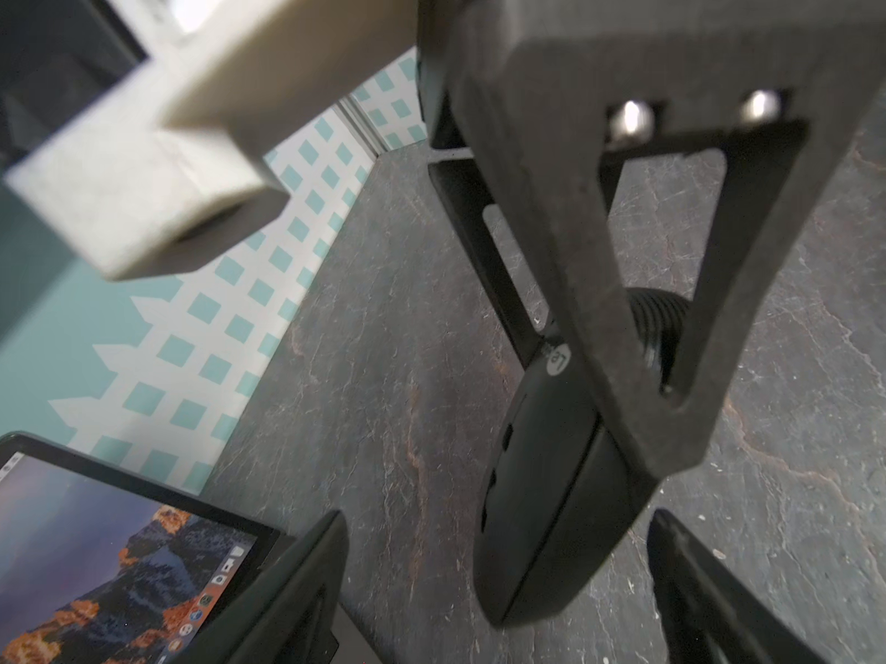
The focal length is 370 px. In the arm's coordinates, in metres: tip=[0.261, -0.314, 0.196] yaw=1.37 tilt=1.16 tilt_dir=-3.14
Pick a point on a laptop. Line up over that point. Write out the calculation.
Laptop: at (103, 565)
Spot straight below the gripper: (621, 582)
Offset right in the picture: about -0.366 m
Offset up in the picture: about 0.015 m
Picture right, in the arm's axes = (cos(yaw), sin(yaw)) = (cos(1.37), sin(1.37)) = (0.199, 0.980)
Picture up, in the arm's axes = (-sin(yaw), cos(yaw)) = (-0.980, 0.199)
Move = offset right * picture right + offset up * picture up = -0.366 * (0.199, 0.980) + 0.015 * (-0.980, 0.199) = (-0.088, -0.356) m
New position = tip + move = (0.261, -0.314) + (-0.088, -0.356) = (0.173, -0.670) m
Length of the move = sqrt((-0.088)^2 + (-0.356)^2) = 0.367 m
Lined up to begin with (within 0.02 m)? 0.367 >= 0.02, so no
